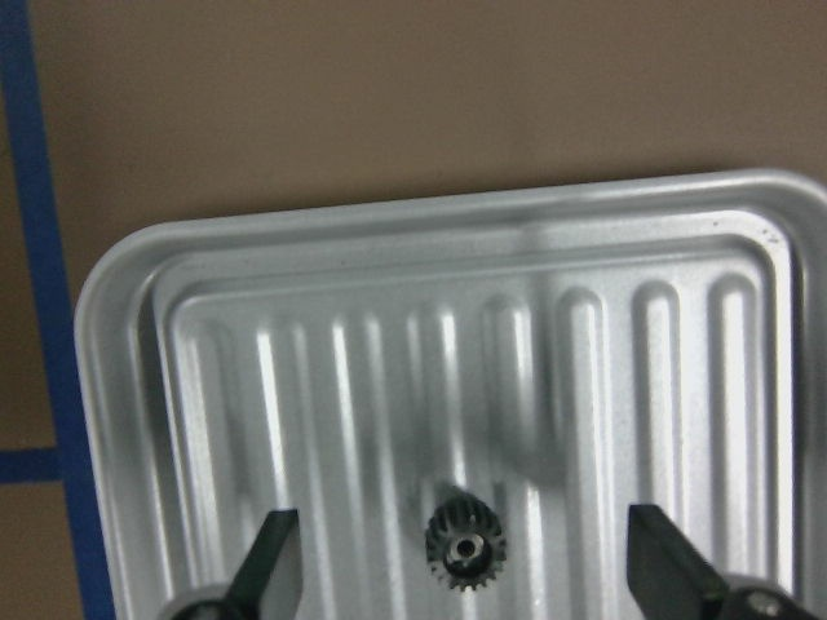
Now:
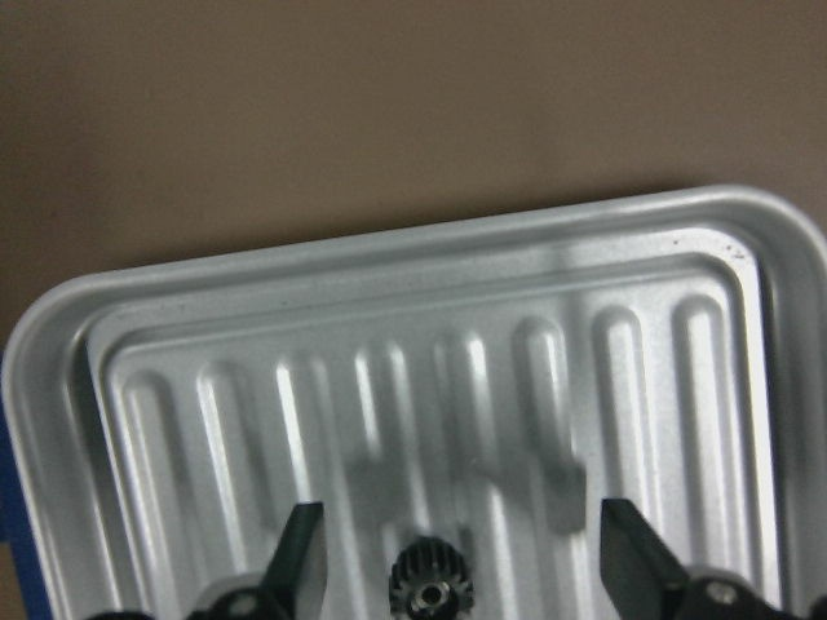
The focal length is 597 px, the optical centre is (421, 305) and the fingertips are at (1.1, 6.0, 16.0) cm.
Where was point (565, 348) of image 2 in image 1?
[606, 319]
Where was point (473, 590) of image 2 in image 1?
[506, 545]
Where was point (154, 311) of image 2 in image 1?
[219, 265]
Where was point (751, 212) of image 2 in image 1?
[788, 197]
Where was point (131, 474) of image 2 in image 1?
[186, 420]
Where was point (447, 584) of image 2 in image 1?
[481, 538]
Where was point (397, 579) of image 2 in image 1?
[435, 531]
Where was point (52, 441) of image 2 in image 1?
[116, 382]
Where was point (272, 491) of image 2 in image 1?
[319, 442]
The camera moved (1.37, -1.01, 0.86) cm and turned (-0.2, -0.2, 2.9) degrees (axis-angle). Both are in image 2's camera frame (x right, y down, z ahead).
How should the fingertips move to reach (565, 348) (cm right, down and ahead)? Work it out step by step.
In image 1: (606, 319)
Lens distortion: small
With the camera's turn undone = (606, 319) rotated by (0.2, 0.2, -2.9) degrees = (609, 307)
Disparity in x = 609 - 565 = 44 px
Pixels from centre = 609 - 421 = 188 px
Depth = (focal length × move right - pixels from centre × move ahead) / disparity = (597 × 1.37 - 188 × 0.86) / 44 = (817.89 - 161.68) / 44 = 656.21 / 44 = 14.9 cm
Right of the camera = (x - centre x) × depth / focal length = (565 - 421) × 14.9 / 597 = 3.6 cm
Down from the camera = (y - centre y) × depth / focal length = (348 - 305) × 14.9 / 597 = 1.1 cm
Offset = (right, down, depth) - fingertips = (3.6, 1.1, 14.9) - (1.1, 6.0, 16.0) = (2.5, -4.9, -1.1) cm
Between the fingers? no
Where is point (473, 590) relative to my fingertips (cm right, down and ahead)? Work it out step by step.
In image 1: (506, 545)
Lens distortion: small
With the camera's turn undone = (506, 545) rotated by (0.2, 0.2, -2.9) degrees = (520, 538)
Disparity in y = 538 - 590 = -52 px
Pixels from centre = 538 - 305 = 233 px
Depth = (focal length × move down - pixels from centre × move ahead) / disparity = (597 × (-1.01) - 233 × 0.86) / (-52) = (-602.97 - 200.38) / (-52) = -803.35 / (-52) = 15.4 cm
Right of the camera = (x - centre x) × depth / focal length = (473 - 421) × 15.4 / 597 = 1.3 cm
Down from the camera = (y - centre y) × depth / focal length = (590 - 305) × 15.4 / 597 = 7.4 cm
Offset = (right, down, depth) - fingertips = (1.3, 7.4, 15.4) - (1.1, 6.0, 16.0) = (0.2, 1.4, -0.6) cm
Between the fingers? maybe
